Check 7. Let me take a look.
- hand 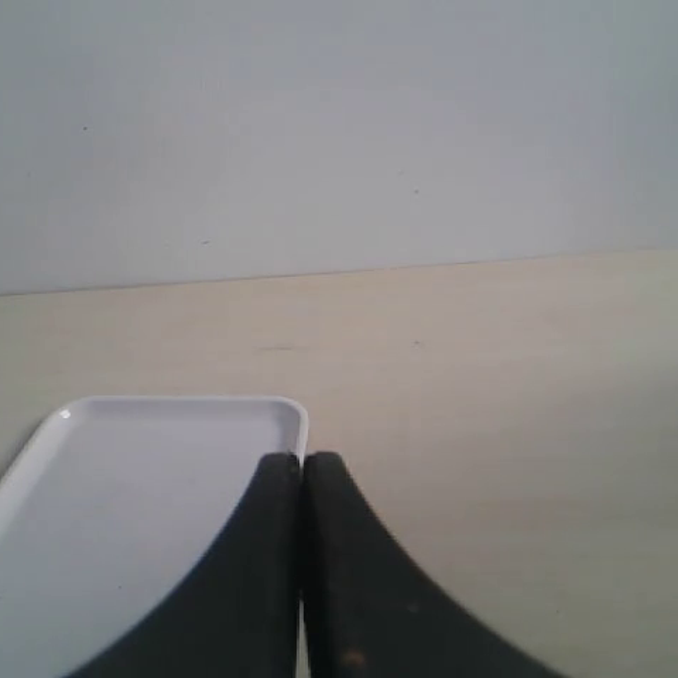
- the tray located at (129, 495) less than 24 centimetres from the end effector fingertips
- No.
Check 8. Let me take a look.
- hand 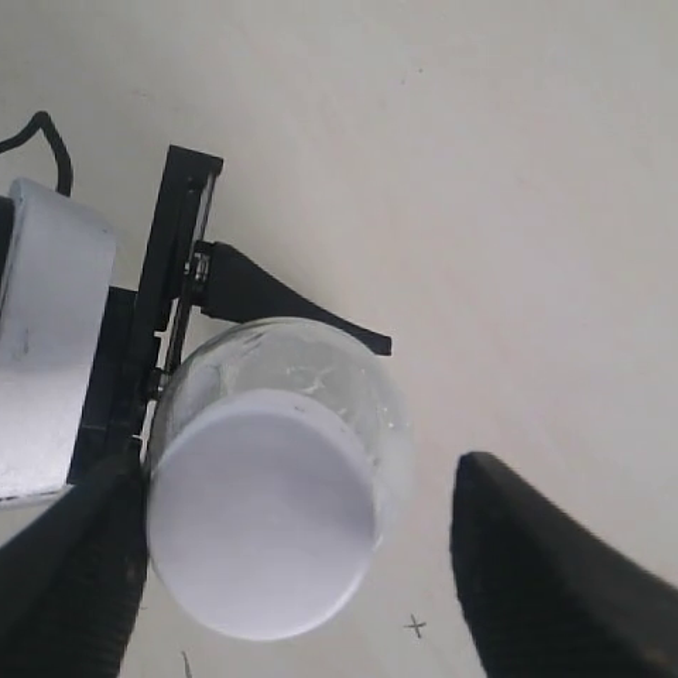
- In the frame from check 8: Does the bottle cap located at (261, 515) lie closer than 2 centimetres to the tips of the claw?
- Yes.
